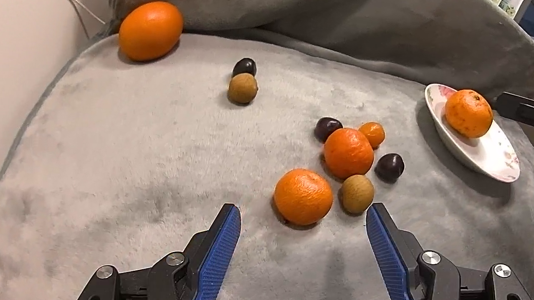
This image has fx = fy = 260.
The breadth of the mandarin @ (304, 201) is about 3.8 cm.
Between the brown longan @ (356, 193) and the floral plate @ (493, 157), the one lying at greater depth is the floral plate.
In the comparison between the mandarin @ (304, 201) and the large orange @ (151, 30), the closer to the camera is the mandarin.
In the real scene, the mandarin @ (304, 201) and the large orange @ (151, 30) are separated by 22.0 cm, point to point.
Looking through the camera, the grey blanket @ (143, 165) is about 15.3 cm away.
